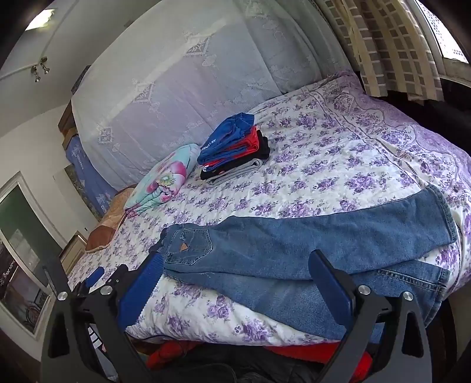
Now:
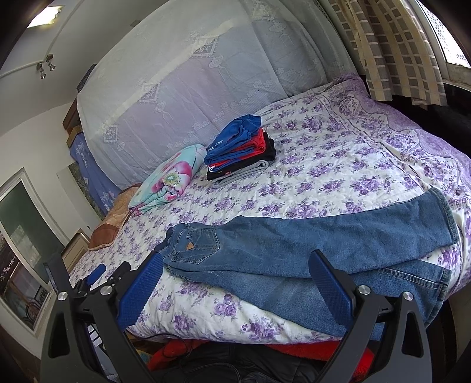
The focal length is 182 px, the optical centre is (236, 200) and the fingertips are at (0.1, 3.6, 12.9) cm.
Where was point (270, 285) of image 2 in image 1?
[263, 287]
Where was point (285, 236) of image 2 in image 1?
[277, 236]
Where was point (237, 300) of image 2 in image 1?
[230, 302]
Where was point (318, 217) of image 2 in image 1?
[312, 216]
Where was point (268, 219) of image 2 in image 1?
[261, 219]
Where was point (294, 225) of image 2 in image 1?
[287, 225]
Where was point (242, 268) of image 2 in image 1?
[234, 269]
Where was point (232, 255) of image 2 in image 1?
[224, 257]
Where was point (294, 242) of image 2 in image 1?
[287, 242]
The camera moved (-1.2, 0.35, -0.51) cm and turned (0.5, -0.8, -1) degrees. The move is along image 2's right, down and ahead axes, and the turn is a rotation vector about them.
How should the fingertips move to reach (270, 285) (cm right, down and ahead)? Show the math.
Match in image 1: (263, 287)
Lens distortion: small
Without the rotation = (263, 287) rotated by (-0.5, 0.8, 1) degrees = (264, 290)
Parallax in x = 264 - 270 = -6 px, too small to triangulate
Depth by eye ≈ 26.4 cm
Right of the camera ≈ 5.4 cm
Down from the camera ≈ 13.5 cm
From the fingertips = (right, down, depth) - fingertips = (5.4, 13.5, 26.4) - (0.1, 3.6, 12.9) = (5.3, 9.9, 13.5) cm
Would closing now pinch that exact spot? no
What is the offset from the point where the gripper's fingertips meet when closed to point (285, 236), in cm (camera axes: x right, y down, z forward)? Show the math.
Match in image 1: (277, 236)
Lens distortion: small
Without the rotation = (277, 236) rotated by (-0.5, 0.8, 1) degrees = (279, 239)
Parallax in x = 279 - 285 = -6 px, too small to triangulate
Depth by eye ≈ 31.4 cm
Right of the camera ≈ 8.6 cm
Down from the camera ≈ 6.4 cm
From the fingertips = (right, down, depth) - fingertips = (8.6, 6.4, 31.4) - (0.1, 3.6, 12.9) = (8.5, 2.8, 18.5) cm
Would closing now pinch that exact spot? no
